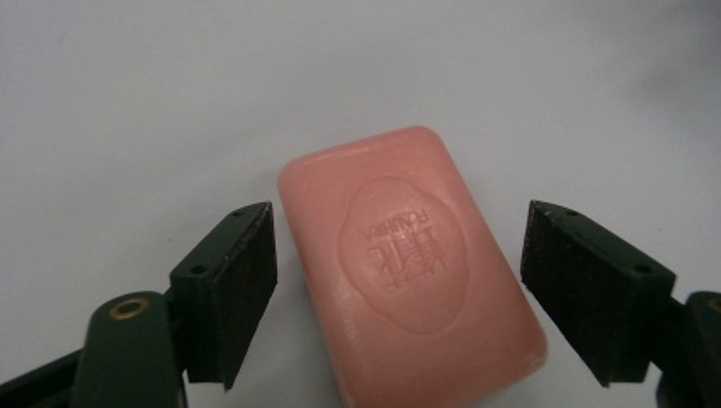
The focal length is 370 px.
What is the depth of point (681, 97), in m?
0.157
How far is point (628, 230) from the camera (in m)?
0.132
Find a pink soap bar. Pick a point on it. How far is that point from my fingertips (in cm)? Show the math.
Where the fingertips would meet: at (392, 228), depth ≈ 11.4 cm
Pink soap bar: at (434, 335), depth ≈ 9.1 cm
Ahead = object depth - fingertip depth = 9.1 - 11.4 = -2.3 cm
Right of the fingertips ≈ 0.9 cm
Down from the fingertips ≈ 2.5 cm
Total distance = sqrt(ahead^2 + right^2 + down^2) = sqrt((-2.3)^2 + 0.9^2 + 2.5^2) = 3.5 cm
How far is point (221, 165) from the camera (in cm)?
13.8
